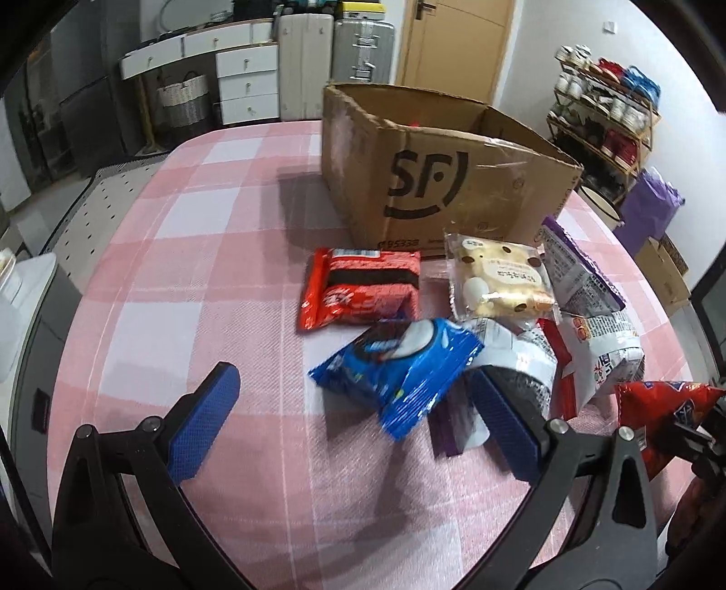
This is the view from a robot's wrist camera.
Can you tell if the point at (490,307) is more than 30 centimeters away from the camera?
no
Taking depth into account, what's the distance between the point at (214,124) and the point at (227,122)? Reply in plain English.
A straight line from the point at (214,124) to the point at (227,122) would be 20.5 centimeters long.
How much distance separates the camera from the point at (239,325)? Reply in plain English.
From the lens, the point at (239,325) is about 20.5 centimeters away.
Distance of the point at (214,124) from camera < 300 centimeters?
yes
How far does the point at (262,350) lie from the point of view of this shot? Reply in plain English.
The distance between the lens and the point at (262,350) is 19.3 centimeters.
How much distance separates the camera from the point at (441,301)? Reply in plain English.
The z-distance from the camera to the point at (441,301) is 23.4 centimeters.
